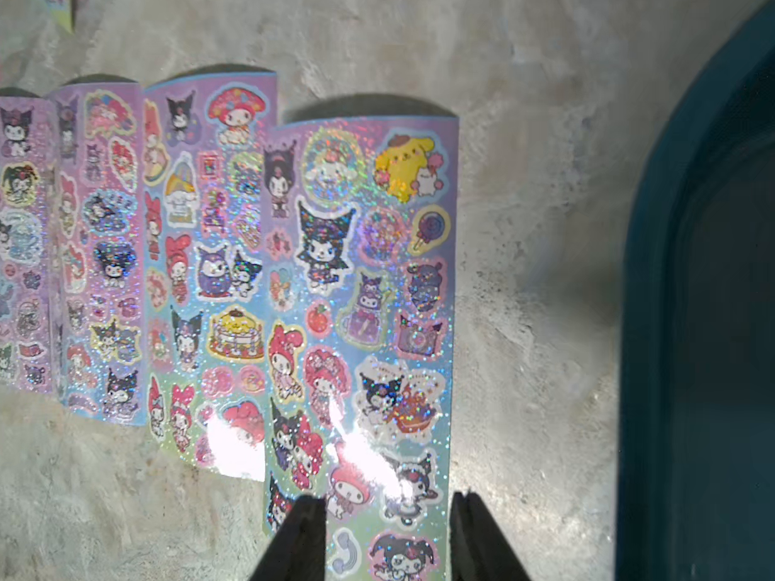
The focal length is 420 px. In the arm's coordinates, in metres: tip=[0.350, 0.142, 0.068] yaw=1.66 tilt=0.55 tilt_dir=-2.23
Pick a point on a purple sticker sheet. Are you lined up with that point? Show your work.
Purple sticker sheet: at (100, 231)
Spot straight below the gripper: (455, 403)
Gap right in the image ~ -0.193 m
Gap up in the image ~ 0.056 m
Image right, in the arm's axes = (cos(yaw), sin(yaw)) = (cos(1.66), sin(1.66)) = (-0.089, 0.996)
Image up, in the arm's axes = (-sin(yaw), cos(yaw)) = (-0.996, -0.089)
Move = gap right * image right + gap up * image up = -0.193 * (-0.089, 0.996) + 0.056 * (-0.996, -0.089) = (-0.039, -0.197) m
Goal = tip + move = (0.350, 0.142) + (-0.039, -0.197) = (0.311, -0.055) m
Length of the move = sqrt((-0.039)**2 + (-0.197)**2) = 0.201 m
Lined up (within 0.02 m)? 0.201 >= 0.02, so no
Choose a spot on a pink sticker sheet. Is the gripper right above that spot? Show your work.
Pink sticker sheet: at (12, 121)
Spot straight below the gripper: (455, 403)
Gap right in the image ~ -0.269 m
Gap up in the image ~ 0.116 m
Image right, in the arm's axes = (cos(yaw), sin(yaw)) = (cos(1.66), sin(1.66)) = (-0.089, 0.996)
Image up, in the arm's axes = (-sin(yaw), cos(yaw)) = (-0.996, -0.089)
Move = gap right * image right + gap up * image up = -0.269 * (-0.089, 0.996) + 0.116 * (-0.996, -0.089) = (-0.092, -0.278) m
Goal = tip + move = (0.350, 0.142) + (-0.092, -0.278) = (0.258, -0.136) m
Length of the move = sqrt((-0.092)**2 + (-0.278)**2) = 0.293 m
Lined up (within 0.02 m)? 0.293 >= 0.02, so no
